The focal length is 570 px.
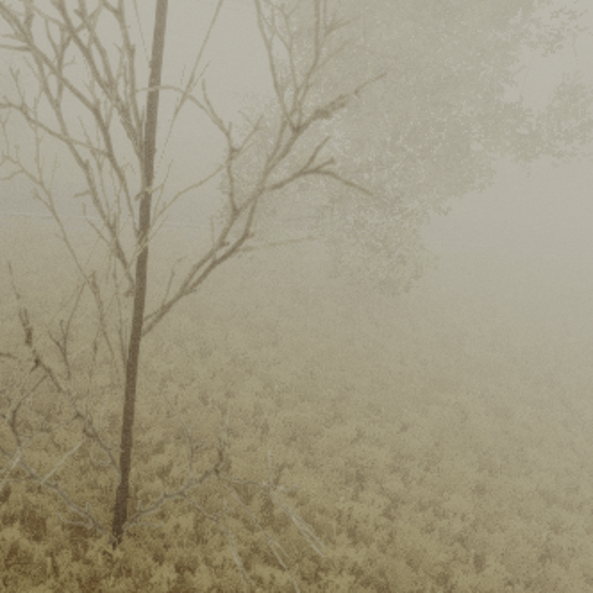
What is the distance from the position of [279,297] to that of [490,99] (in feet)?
28.7

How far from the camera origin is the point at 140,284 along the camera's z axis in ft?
22.9

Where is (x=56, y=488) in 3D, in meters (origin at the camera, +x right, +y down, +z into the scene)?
(-3.23, 2.59, 7.11)

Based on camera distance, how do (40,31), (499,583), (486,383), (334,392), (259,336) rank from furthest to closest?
(40,31) → (486,383) → (259,336) → (334,392) → (499,583)

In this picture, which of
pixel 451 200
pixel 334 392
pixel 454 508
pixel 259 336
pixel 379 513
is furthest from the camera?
pixel 451 200

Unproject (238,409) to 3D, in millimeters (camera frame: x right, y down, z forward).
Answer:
(-1320, 2483, 12260)

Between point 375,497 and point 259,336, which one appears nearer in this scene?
point 375,497

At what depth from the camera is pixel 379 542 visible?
9826mm

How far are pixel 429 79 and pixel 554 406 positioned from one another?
9431 millimetres

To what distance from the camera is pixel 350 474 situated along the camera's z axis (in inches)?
460

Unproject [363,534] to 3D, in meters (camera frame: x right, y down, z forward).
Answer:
(1.07, 4.13, 10.04)

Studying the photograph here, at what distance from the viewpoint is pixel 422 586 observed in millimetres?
8934

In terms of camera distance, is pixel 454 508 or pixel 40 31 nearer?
pixel 454 508

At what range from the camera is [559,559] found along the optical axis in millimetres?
10953

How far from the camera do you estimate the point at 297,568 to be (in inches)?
344

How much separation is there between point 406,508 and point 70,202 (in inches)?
811

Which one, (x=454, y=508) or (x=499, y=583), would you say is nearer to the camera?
(x=499, y=583)

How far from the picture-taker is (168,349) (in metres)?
15.0

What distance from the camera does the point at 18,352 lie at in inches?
502

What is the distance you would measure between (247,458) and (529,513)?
5470mm

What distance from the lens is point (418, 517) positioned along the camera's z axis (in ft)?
34.6

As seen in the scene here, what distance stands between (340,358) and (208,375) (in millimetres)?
4337
